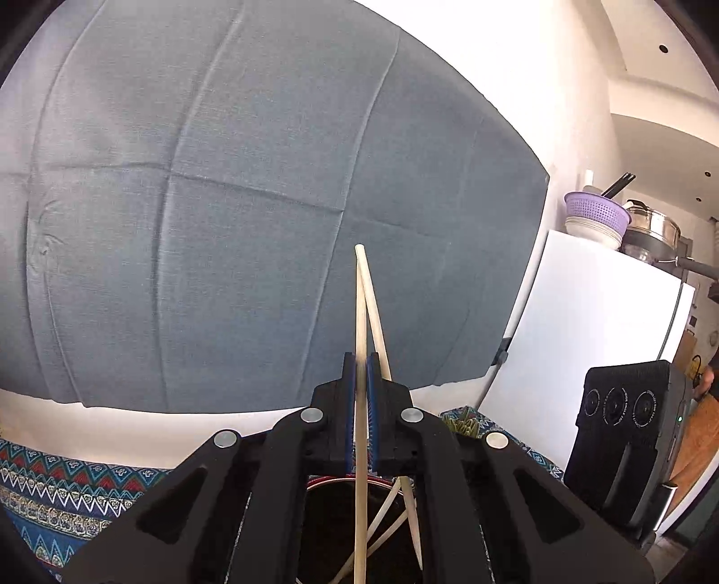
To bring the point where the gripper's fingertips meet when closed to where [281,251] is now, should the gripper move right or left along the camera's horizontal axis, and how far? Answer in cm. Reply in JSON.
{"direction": "left", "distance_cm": 8.7}

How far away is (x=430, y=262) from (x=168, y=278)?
1.230ft

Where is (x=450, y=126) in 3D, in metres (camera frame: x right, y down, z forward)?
(0.145, -0.263, 0.362)

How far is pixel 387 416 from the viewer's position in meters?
0.08

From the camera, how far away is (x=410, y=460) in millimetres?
66

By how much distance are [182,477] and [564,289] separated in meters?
0.85

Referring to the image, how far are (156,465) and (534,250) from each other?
3.242 feet

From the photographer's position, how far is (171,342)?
0.27m

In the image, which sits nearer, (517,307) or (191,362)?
(191,362)

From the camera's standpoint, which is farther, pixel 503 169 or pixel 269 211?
pixel 503 169

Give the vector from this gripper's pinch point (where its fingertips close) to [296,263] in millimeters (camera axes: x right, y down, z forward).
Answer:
(-72, -70, 188)

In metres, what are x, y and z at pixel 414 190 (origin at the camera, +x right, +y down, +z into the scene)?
(0.080, -0.147, 0.371)

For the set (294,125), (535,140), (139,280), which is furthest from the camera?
(535,140)

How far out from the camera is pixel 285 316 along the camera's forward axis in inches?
13.22

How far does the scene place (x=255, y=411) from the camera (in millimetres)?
367

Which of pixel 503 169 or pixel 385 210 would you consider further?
pixel 503 169

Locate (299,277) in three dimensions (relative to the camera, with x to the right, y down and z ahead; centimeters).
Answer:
(-7.0, -1.9, 32.7)

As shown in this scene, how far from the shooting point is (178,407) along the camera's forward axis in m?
0.30

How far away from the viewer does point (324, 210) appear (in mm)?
314

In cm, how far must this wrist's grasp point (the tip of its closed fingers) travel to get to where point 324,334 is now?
25.1

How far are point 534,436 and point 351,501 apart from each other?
2.543 feet

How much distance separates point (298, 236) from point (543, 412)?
803 millimetres

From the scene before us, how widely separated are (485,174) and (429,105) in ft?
0.59

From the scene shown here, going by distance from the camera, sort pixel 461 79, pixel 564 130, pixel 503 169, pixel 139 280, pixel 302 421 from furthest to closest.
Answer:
pixel 564 130
pixel 503 169
pixel 461 79
pixel 139 280
pixel 302 421

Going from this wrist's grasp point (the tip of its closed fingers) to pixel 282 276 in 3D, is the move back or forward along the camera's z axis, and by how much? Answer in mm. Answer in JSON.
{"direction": "forward", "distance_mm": 185}

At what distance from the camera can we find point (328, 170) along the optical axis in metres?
0.30

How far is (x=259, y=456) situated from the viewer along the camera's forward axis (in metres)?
0.07
